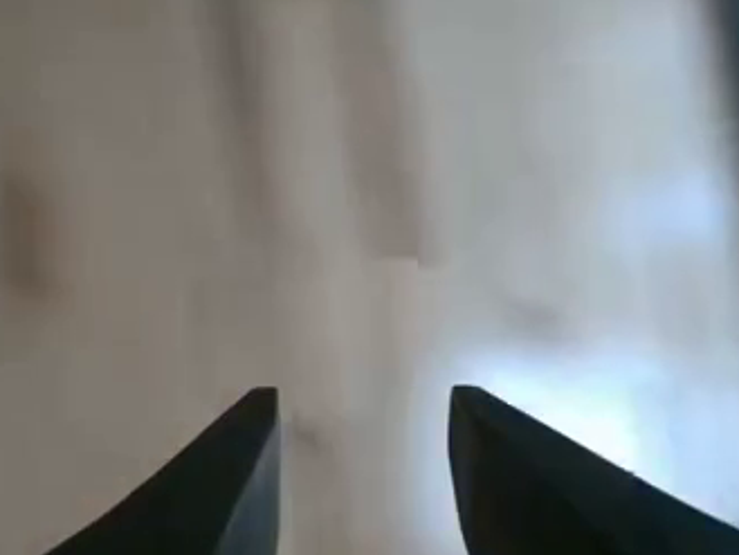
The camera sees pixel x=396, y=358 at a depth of ten inches.
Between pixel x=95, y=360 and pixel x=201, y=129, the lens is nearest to pixel x=95, y=360.
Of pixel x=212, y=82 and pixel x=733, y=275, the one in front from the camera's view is pixel x=212, y=82.
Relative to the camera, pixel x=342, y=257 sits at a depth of ten inches.
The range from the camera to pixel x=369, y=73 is eleven inches.
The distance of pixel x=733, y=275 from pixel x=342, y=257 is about twelve inches.
